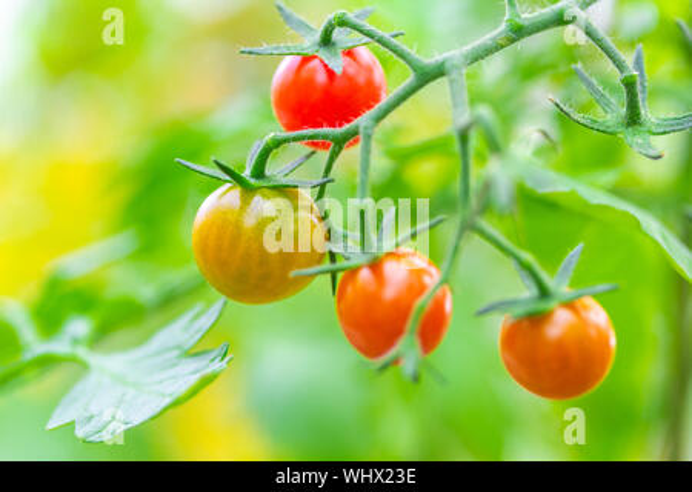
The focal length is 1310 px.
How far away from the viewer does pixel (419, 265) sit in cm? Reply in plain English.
Around 24.3 centimetres.
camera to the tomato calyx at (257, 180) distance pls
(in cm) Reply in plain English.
I'd say 25.0 centimetres.
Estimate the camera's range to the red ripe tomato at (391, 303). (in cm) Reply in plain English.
Its depth is about 23.9 centimetres.
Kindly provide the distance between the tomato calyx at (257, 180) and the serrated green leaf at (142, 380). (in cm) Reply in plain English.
Roughly 5.5 centimetres in a straight line.
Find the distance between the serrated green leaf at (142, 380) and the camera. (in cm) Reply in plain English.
It's about 27.5 centimetres away.
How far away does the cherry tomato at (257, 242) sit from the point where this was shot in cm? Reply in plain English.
Roughly 24.8 centimetres.
